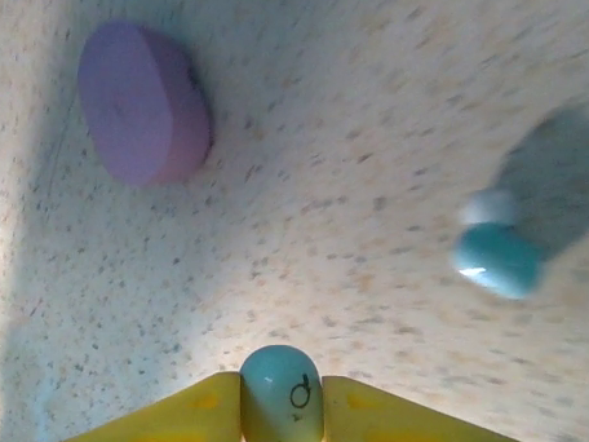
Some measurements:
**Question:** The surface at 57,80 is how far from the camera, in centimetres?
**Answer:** It's 22.8 cm away.

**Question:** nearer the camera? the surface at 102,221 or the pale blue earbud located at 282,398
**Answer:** The pale blue earbud located at 282,398 is closest.

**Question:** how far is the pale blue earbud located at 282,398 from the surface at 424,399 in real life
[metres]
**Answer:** Roughly 0.077 m.

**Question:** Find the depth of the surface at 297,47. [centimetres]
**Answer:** About 16.0 cm.

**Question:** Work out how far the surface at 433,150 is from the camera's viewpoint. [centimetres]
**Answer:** The depth is 14.0 cm.

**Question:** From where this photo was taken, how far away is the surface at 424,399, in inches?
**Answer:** The depth is 5.8 in.

